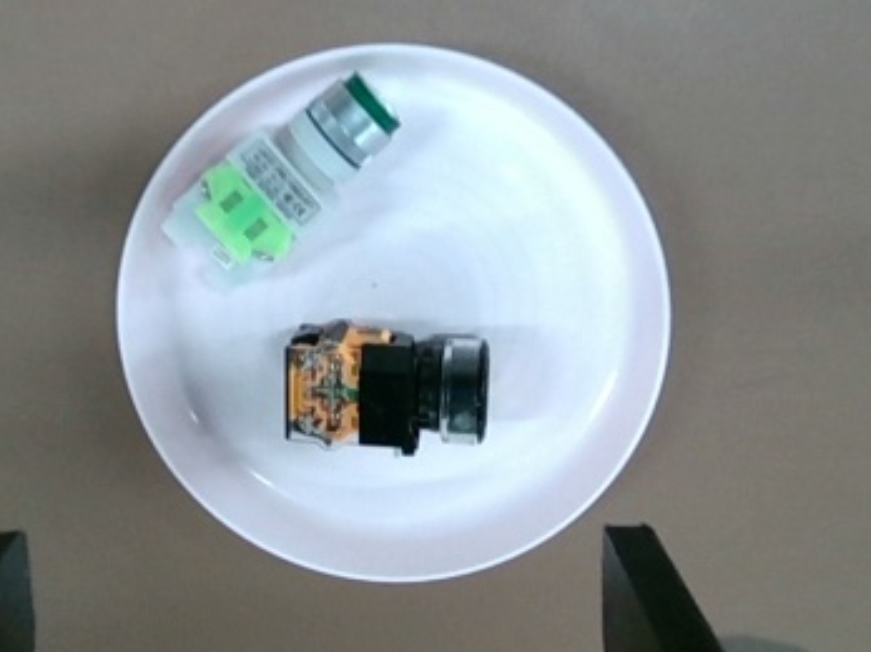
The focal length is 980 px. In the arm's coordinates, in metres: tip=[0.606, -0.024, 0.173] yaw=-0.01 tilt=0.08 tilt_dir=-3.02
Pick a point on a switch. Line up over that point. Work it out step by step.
Switch: at (385, 389)
Spot straight below the gripper: (382, 297)
Error right in the image: about 0.002 m
Error up in the image: about -0.024 m
Image right, in the arm's axes = (cos(yaw), sin(yaw)) = (cos(-0.01), sin(-0.01)) = (1.000, -0.010)
Image up, in the arm's axes = (-sin(yaw), cos(yaw)) = (0.010, 1.000)
Move = error right * image right + error up * image up = 0.002 * (1.000, -0.010) + (-0.024) * (0.010, 1.000) = (0.002, -0.024) m
Goal = tip + move = (0.606, -0.024) + (0.002, -0.024) = (0.608, -0.048) m
Length of the move = sqrt(0.002^2 + (-0.024)^2) = 0.024 m
Lined up before moving (within 0.02 m)? 0.024 >= 0.02, so no
